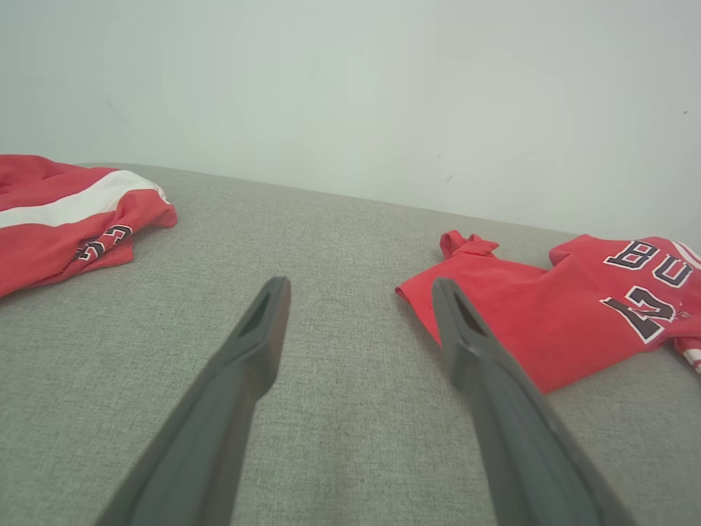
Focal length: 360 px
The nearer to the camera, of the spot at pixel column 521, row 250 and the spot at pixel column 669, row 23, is the spot at pixel column 521, row 250.
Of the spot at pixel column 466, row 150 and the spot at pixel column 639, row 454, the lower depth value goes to the spot at pixel column 639, row 454.
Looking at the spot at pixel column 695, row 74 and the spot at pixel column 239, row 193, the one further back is the spot at pixel column 695, row 74.
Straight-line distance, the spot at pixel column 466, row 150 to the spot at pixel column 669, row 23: 364 millimeters.
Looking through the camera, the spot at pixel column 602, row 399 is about 238 millimeters away.
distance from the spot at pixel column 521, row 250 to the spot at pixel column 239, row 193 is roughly 333 millimeters
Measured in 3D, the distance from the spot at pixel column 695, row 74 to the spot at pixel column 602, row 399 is 686 millimeters.
